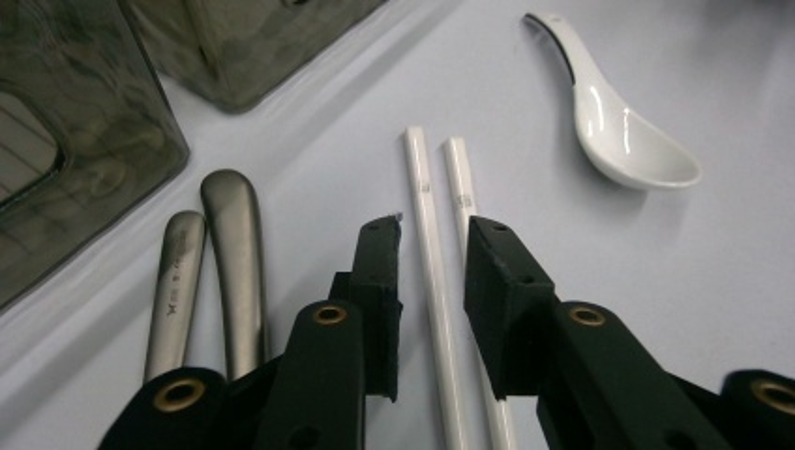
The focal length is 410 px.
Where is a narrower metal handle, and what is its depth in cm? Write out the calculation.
Pixel: (182, 239)
Edges: (156, 294), (193, 300)
Size in the image = √((193 - 156)² + (300 - 294)²) = 37 px
Actual size ≈ 1.2 cm
Depth = focal length × actual size / size in the image = 410 × 1.2 / 37 = 13.3 cm
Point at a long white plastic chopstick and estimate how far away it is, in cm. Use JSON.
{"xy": [449, 379], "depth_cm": 12.5}
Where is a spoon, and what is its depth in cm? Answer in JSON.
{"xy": [632, 152], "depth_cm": 18.3}
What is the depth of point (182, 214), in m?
0.141
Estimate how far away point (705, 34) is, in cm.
24.2
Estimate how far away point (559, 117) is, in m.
0.192
